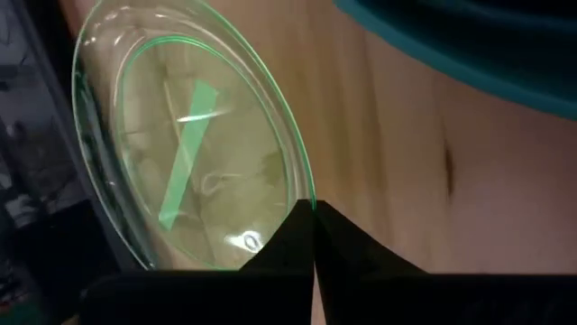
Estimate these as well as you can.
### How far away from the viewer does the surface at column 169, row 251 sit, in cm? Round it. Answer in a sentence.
The camera is 20 centimetres from the surface at column 169, row 251.

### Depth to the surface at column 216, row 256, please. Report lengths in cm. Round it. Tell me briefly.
About 17 centimetres from the camera.

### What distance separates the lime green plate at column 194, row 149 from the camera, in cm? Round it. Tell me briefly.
15 centimetres or so.

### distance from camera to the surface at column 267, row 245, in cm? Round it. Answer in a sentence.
I'd estimate 7 centimetres.

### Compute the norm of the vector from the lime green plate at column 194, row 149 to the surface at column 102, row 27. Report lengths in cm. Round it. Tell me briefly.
About 9 centimetres, straight-line.

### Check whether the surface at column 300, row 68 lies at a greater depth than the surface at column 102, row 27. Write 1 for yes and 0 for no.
0

